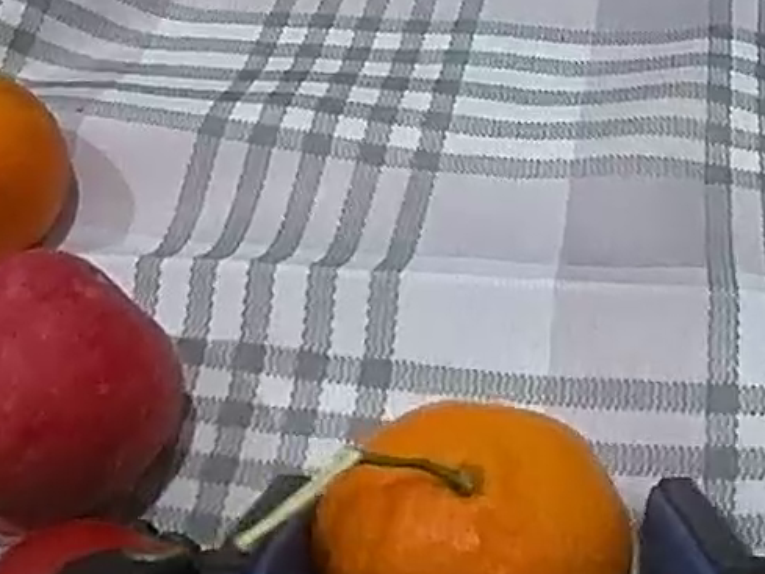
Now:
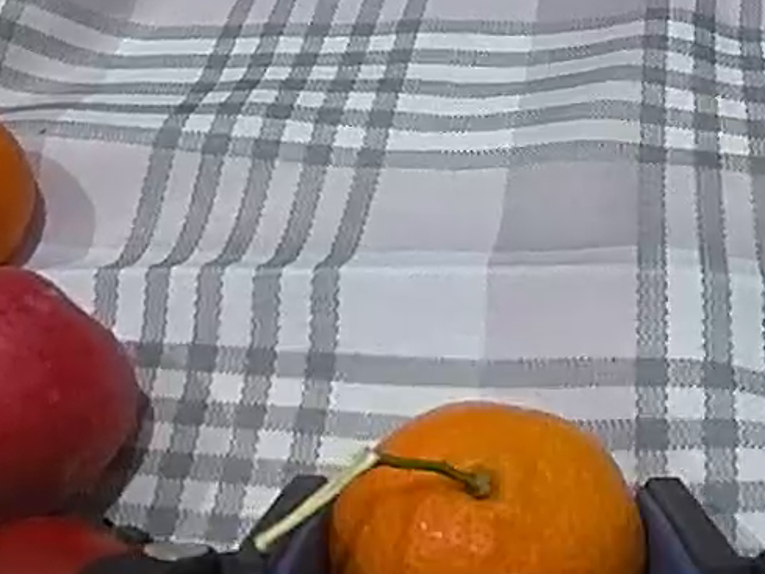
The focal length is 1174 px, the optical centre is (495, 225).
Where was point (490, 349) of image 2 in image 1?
[557, 366]
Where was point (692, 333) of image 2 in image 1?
[762, 360]
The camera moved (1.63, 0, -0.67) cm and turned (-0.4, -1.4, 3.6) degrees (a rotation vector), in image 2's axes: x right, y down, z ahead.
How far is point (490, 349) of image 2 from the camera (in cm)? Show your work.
Match in image 1: (557, 366)
Lens distortion: small
With the camera's turn undone = (557, 366) rotated by (0.4, 1.4, -3.6) degrees = (594, 353)
Disparity in x = 594 - 490 = 104 px
Pixels from centre = 594 - 495 = 99 px
Depth = (focal length * move right - pixels from centre * move ahead) / disparity = (1174 * 1.63 - 99 * (-0.67)) / 104 = (1913.62 - (-66.33)) / 104 = 1979.95 / 104 = 19.0 cm
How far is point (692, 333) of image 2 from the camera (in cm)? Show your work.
Match in image 1: (762, 360)
Lens distortion: small
With the camera's turn undone = (762, 360) rotated by (0.4, 1.4, -3.6) degrees = (800, 334)
Disparity in x = 800 - 692 = 108 px
Pixels from centre = 800 - 495 = 305 px
Depth = (focal length * move right - pixels from centre * move ahead) / disparity = (1174 * 1.63 - 305 * (-0.67)) / 108 = (1913.62 - (-204.35)) / 108 = 2117.97 / 108 = 19.6 cm
